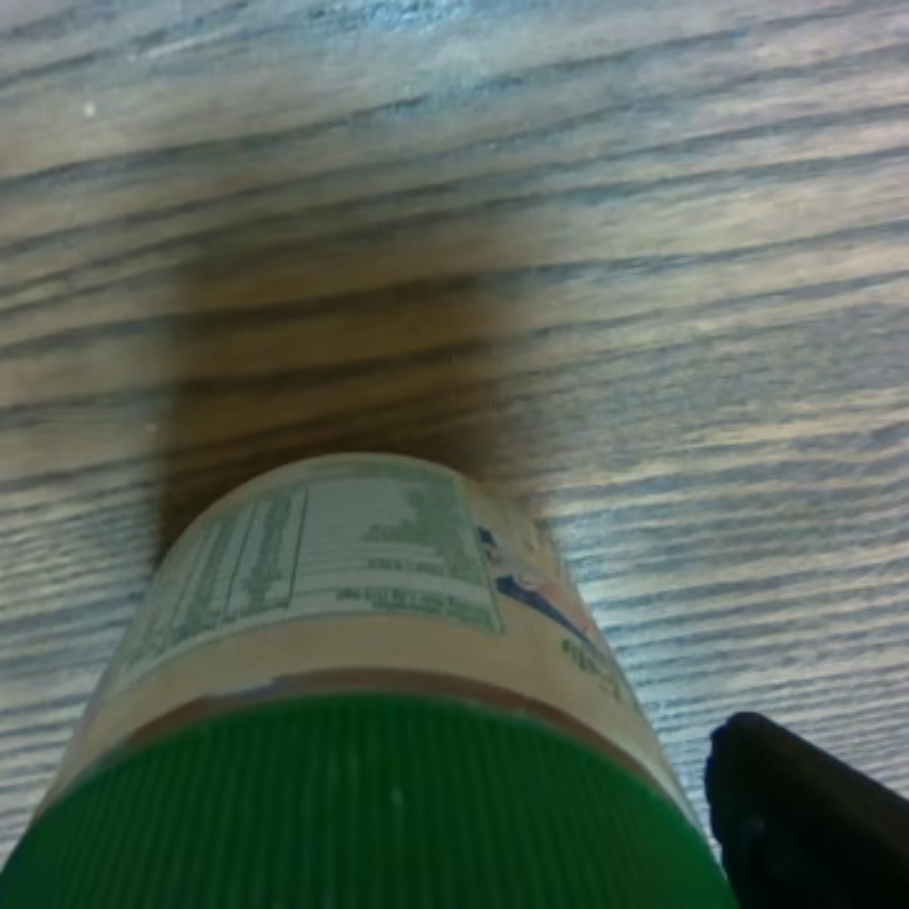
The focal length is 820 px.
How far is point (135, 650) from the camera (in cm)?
8.5
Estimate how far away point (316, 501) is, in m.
0.101
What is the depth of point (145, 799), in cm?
6.0
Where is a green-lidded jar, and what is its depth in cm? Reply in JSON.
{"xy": [364, 743], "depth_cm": 6.1}
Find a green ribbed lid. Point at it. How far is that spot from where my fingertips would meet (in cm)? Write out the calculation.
Where the fingertips would meet: at (359, 750), depth ≈ 9.5 cm
Green ribbed lid: at (332, 799), depth ≈ 5.7 cm
Forward = object depth - fingertip depth = 5.7 - 9.5 = -3.8 cm
Right of the fingertips ≈ -0.2 cm
Down from the fingertips ≈ -1.1 cm
Total distance = √(forward² + right² + down²) = √((-3.8)² + (-0.2)² + (-1.1)²) = 4.0 cm
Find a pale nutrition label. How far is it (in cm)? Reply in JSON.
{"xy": [349, 541], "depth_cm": 8.9}
